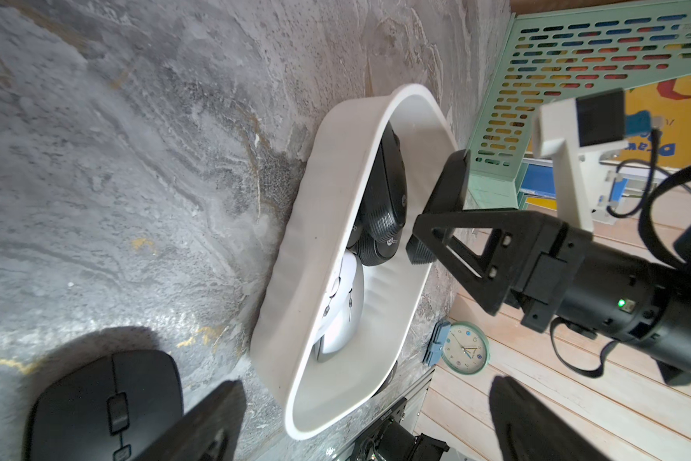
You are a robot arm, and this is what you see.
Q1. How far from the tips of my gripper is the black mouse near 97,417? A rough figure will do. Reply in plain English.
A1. Right now, the black mouse near 97,417 is 14 cm from the gripper tips.

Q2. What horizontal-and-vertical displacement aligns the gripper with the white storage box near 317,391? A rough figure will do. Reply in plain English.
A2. The lateral and vertical move bringing the gripper in line with the white storage box near 317,391 is 4 cm left and 12 cm down.

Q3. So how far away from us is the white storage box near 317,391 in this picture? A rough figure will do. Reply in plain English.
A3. Measured from the camera, the white storage box near 317,391 is 22 cm away.

